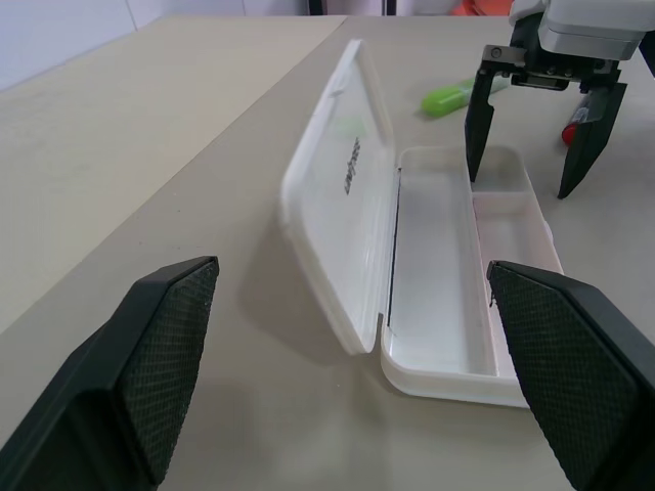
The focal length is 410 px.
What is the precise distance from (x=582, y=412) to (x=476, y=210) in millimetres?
205

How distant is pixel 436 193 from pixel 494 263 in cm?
18.4

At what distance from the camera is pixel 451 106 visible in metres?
0.363

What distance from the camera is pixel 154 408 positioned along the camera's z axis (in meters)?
0.065

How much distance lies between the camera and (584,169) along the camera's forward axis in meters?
0.251

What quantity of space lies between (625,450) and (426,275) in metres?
0.167

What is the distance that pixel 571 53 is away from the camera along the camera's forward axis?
0.693 feet

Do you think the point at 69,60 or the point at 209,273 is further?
the point at 69,60

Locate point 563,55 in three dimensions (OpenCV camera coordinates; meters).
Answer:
(0.137, -0.113, 0.230)

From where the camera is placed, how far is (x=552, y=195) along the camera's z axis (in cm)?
26.5

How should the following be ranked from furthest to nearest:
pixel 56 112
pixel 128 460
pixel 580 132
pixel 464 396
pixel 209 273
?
1. pixel 56 112
2. pixel 580 132
3. pixel 464 396
4. pixel 209 273
5. pixel 128 460

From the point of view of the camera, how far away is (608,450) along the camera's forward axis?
0.202ft

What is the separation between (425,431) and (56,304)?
22.0 cm

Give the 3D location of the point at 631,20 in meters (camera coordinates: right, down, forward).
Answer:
(0.146, -0.110, 0.190)

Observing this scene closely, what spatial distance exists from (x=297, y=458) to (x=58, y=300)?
0.593 ft

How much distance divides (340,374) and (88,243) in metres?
0.209

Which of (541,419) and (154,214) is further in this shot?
(154,214)

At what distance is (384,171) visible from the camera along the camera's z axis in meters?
0.252

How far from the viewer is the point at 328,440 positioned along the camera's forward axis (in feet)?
0.537

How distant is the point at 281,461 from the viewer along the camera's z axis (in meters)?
0.158

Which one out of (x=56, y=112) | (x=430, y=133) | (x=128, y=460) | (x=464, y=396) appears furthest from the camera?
(x=56, y=112)

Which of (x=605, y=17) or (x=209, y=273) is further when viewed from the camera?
(x=605, y=17)

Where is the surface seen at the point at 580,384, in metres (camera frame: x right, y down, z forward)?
(0.043, 0.023, 0.068)
